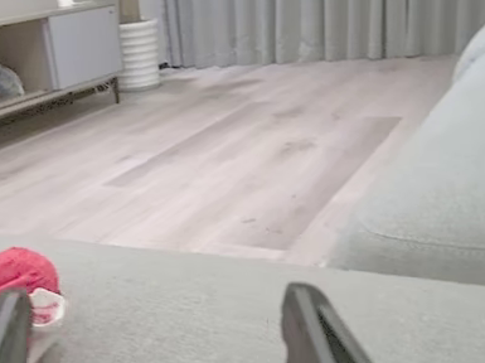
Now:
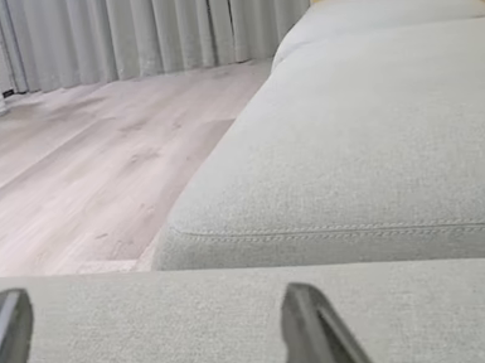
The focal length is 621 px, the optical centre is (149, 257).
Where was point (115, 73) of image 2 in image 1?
[273, 56]
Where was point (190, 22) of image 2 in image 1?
[362, 10]
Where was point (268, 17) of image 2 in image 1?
[449, 12]
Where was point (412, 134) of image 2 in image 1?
out of view
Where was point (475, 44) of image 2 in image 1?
out of view
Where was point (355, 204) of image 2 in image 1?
out of view
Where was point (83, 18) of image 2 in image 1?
out of view
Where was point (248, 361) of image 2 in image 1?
out of view
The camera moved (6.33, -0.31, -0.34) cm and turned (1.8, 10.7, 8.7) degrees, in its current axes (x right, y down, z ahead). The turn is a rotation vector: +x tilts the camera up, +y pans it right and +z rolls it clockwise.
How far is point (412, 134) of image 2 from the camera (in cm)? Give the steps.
Match in image 1: out of view, so can't triangulate
Depth by eye ~ 65.7 cm
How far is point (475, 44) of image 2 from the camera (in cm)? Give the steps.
Match in image 1: out of view, so can't triangulate
Depth by eye ~ 105.0 cm
